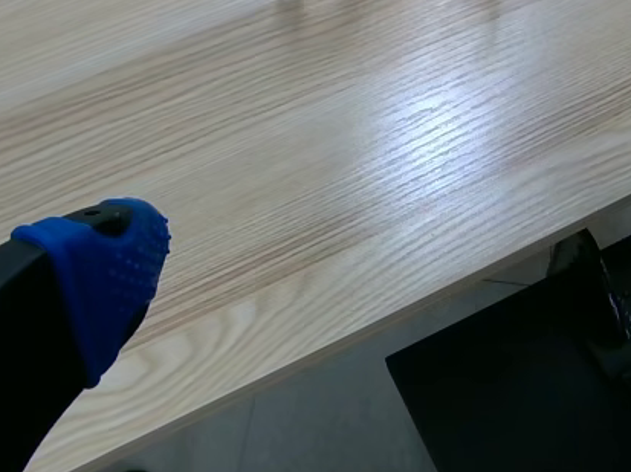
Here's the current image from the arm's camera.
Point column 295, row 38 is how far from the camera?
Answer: 33.5 centimeters
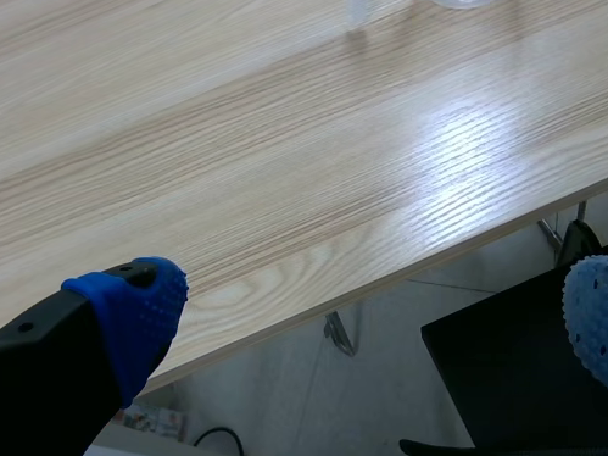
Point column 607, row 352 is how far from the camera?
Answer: 9.1 centimeters
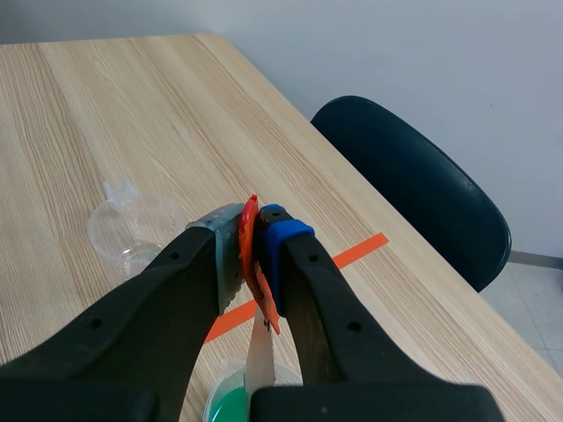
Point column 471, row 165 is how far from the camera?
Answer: 114.8 centimeters
